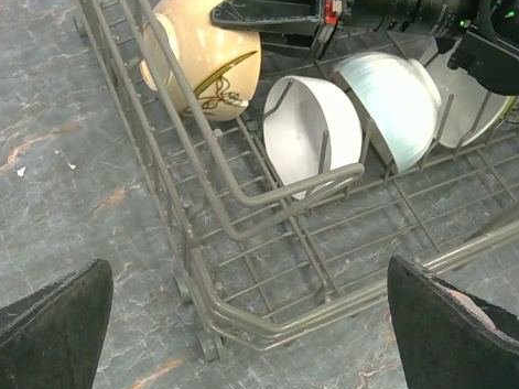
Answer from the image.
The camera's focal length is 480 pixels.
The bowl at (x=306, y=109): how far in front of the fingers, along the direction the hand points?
0.247 m
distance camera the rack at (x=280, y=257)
0.448 m
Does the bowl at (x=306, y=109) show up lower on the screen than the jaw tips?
no
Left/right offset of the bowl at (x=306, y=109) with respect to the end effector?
0.049 m to the right
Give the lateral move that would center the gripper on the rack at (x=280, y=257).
0.028 m to the right
